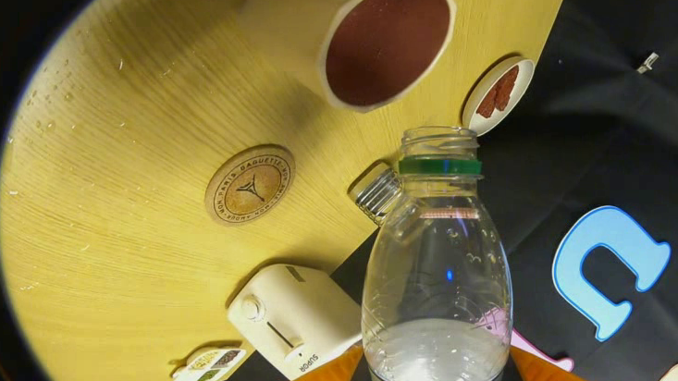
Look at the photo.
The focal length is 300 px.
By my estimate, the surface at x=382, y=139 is 392 millimeters from the camera.
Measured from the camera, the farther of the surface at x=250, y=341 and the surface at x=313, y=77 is the surface at x=250, y=341.
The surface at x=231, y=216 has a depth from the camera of 272 millimeters.
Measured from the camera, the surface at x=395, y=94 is 147 millimeters away.
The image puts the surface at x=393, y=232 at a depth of 107 millimeters.
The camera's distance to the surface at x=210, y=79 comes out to 186 millimeters.
